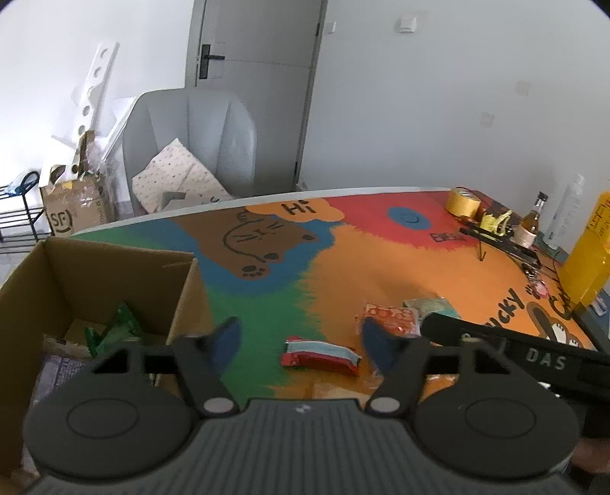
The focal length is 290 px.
Operator: depth of the small bottle at x=532, y=218
I need it in centimeters. A rough figure will do.
Robot: 47
Operator: need distance the surface at x=400, y=261 to the surface at x=140, y=88
I need it in centimeters. A rough figure will do.
Robot: 169
Operator: distance from camera to the open cardboard box at x=114, y=273? I need it in centimeters. A rough figure will do.
Robot: 19
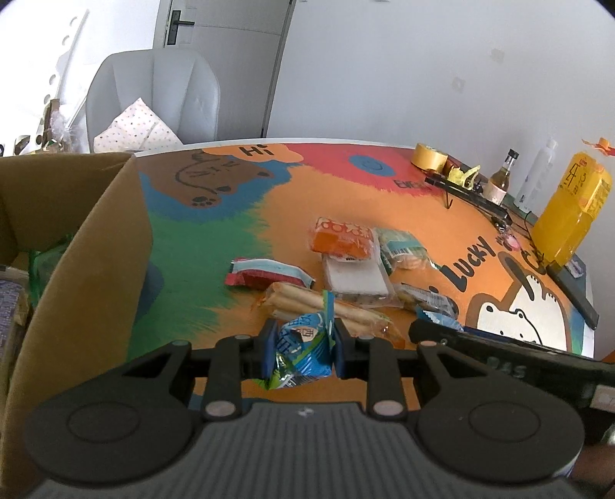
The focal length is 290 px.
Operator: depth of the cardboard box at x=83, y=268
I need it in centimeters. A rough figure will do.
Robot: 9
Operator: need distance the cardboard box at x=83, y=268 to the blue-green snack packet at x=301, y=351
I need it in centimeters. A rough figure will do.
Robot: 10
Operator: distance from camera to the blue-green snack packet at x=301, y=351? I need it in centimeters. A rough figure will do.
Robot: 13
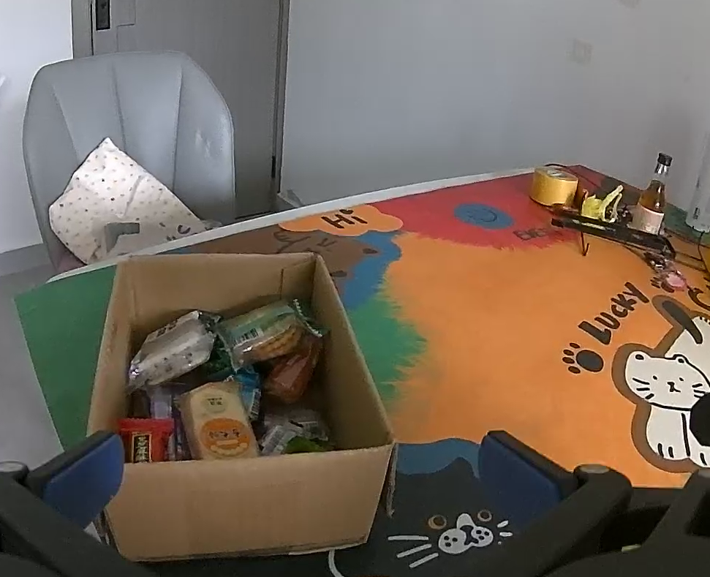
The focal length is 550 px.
Operator: depth of the black rack at x=616, y=234
I need it in centimeters. A rough figure will do.
Robot: 78
Operator: need distance the biscuit pack at x=217, y=431 to the colourful cartoon mat at x=513, y=314
I need it in centimeters. A rough figure will do.
Robot: 37
Operator: distance from camera to the open cardboard box at x=235, y=497? I need it in centimeters. A rough figure will do.
Robot: 25
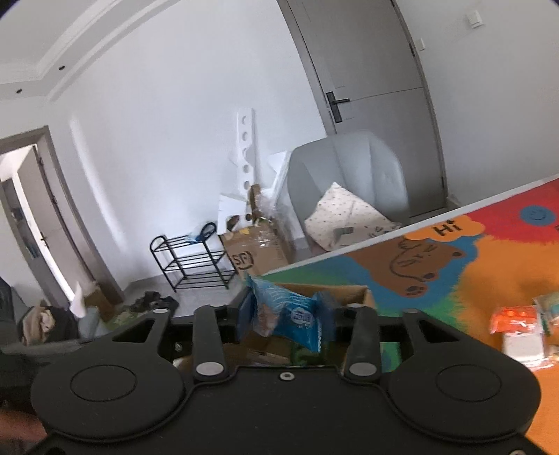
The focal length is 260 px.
Operator: depth of the surface at x=144, y=119
I need it in centimeters. A rough figure will do.
Robot: 171
Operator: need distance the surface at x=116, y=125 to the mat at x=489, y=280
I need it in centimeters. A rough figure will do.
Robot: 246
Operator: distance from camera to the blue snack packet at x=290, y=315? I need it in centimeters. A rough figure will do.
Robot: 13
